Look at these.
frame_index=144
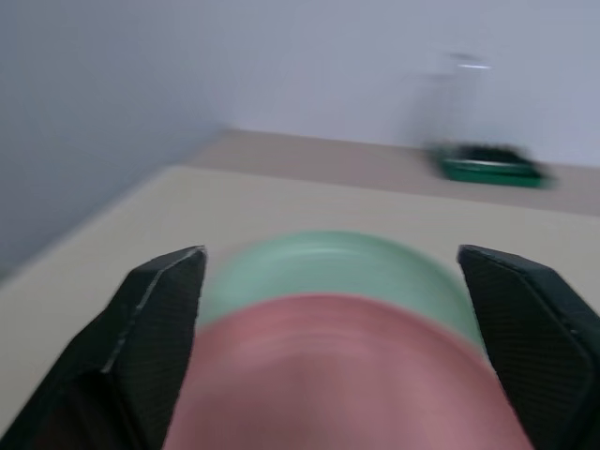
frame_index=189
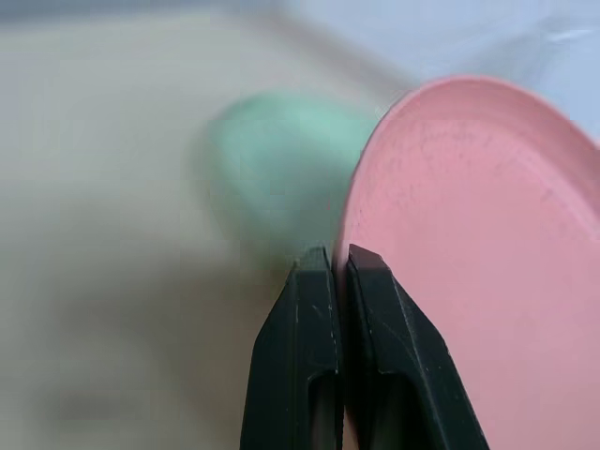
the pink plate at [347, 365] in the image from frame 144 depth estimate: 200 mm
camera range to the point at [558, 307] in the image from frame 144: 64 mm
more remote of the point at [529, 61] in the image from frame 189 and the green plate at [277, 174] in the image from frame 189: the point at [529, 61] in the image from frame 189
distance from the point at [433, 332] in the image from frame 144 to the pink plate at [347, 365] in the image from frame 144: 49 mm
